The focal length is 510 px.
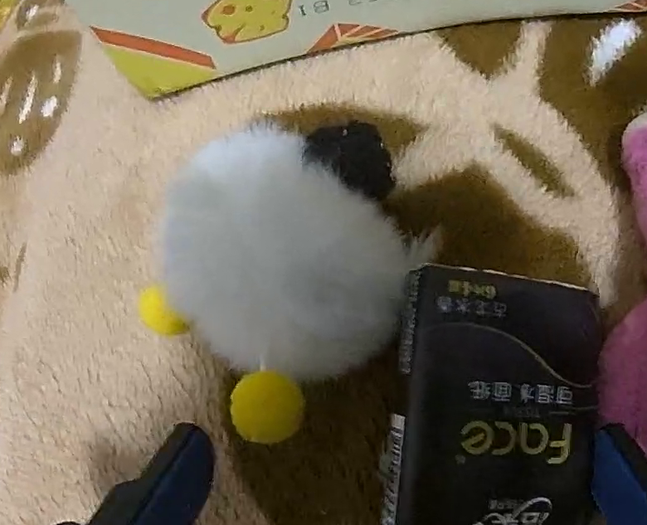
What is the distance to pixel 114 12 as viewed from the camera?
131 millimetres

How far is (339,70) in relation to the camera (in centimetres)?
15.9

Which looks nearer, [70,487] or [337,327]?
[337,327]

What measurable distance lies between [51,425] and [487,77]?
18.0cm

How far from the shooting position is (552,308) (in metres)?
0.105

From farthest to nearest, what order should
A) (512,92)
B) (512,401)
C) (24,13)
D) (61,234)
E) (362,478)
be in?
(24,13)
(61,234)
(512,92)
(362,478)
(512,401)

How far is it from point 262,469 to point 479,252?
0.270 feet

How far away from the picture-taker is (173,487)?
0.090m

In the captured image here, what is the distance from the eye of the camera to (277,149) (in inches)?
4.26

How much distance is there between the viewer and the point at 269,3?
0.452 feet

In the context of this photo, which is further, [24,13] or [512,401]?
[24,13]

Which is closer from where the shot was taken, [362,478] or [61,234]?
[362,478]

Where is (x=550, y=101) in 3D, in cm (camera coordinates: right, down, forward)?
(6.7, -5.0, 14.0)

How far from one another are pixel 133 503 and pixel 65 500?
85mm

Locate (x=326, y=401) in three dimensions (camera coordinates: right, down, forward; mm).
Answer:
(0, 36, 129)

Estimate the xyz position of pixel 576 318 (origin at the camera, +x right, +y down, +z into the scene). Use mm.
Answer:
(57, 12, 105)

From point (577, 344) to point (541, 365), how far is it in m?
0.011

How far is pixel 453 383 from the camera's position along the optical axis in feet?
0.330

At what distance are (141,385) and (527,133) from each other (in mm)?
136

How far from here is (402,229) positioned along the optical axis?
13.4 cm

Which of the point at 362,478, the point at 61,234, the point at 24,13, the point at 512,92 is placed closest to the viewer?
the point at 362,478

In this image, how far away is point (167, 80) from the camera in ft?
0.533

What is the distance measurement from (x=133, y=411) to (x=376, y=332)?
8.1 centimetres
